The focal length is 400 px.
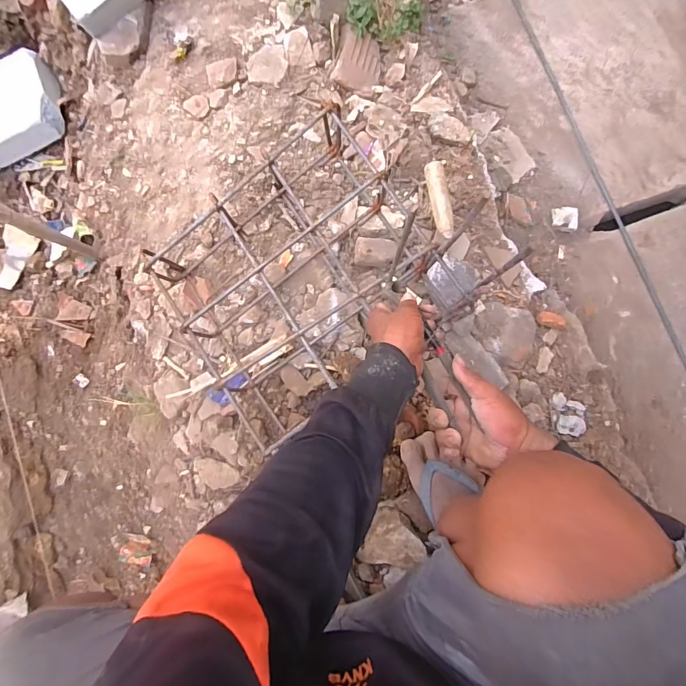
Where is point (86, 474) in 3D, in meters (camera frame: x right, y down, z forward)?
(-0.651, 0.335, 0.987)

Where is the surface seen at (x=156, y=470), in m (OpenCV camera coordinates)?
(-0.377, 0.259, 0.790)

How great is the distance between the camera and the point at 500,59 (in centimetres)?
93.0

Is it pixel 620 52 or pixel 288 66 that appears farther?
pixel 620 52

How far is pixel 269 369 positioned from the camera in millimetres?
725

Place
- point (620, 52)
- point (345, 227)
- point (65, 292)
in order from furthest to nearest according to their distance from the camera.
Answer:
point (65, 292)
point (620, 52)
point (345, 227)

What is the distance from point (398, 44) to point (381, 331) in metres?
0.704

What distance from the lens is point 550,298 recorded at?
759mm

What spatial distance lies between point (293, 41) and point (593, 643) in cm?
99.0

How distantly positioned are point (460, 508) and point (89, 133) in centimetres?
108.6

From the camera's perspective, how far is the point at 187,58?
804 millimetres

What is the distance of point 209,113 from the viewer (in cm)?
78.3

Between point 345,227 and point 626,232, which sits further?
point 626,232

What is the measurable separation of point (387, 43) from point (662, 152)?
2.057 feet

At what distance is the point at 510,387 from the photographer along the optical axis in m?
0.697

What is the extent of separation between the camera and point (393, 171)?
0.767m

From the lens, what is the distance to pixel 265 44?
32.07 inches

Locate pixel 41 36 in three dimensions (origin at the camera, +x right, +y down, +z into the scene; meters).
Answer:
(-0.771, -0.781, 1.019)

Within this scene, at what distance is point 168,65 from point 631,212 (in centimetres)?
101.9

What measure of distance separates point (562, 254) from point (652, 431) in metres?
0.403

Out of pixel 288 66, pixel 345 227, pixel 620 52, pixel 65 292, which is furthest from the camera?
pixel 65 292

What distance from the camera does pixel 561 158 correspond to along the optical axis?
0.895 m
